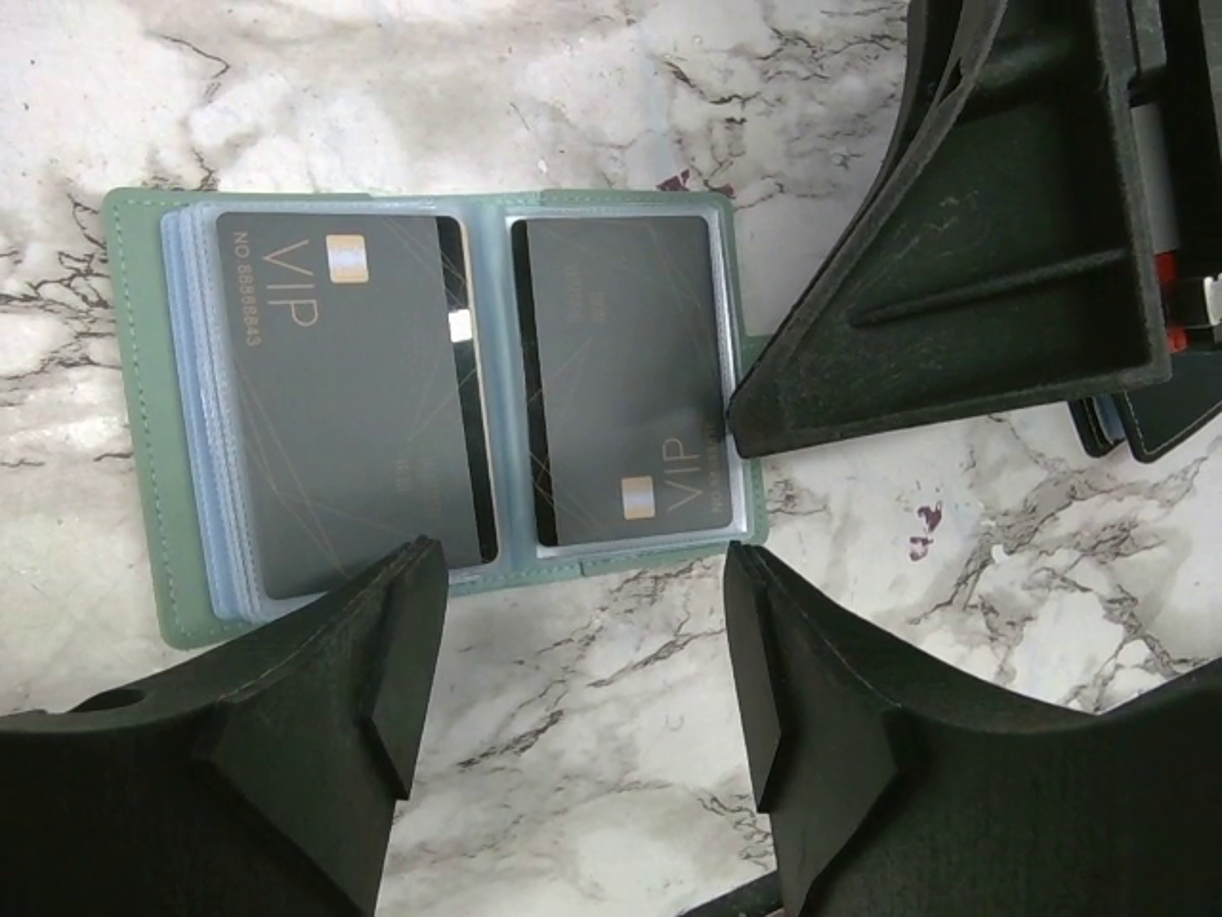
The dark VIP card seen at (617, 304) sits, compared with the card holder seen at (214, 467), to the right in the photo.
The way the card holder seen at (214, 467) must go, vertically in the frame, to land at the dark VIP card is up.
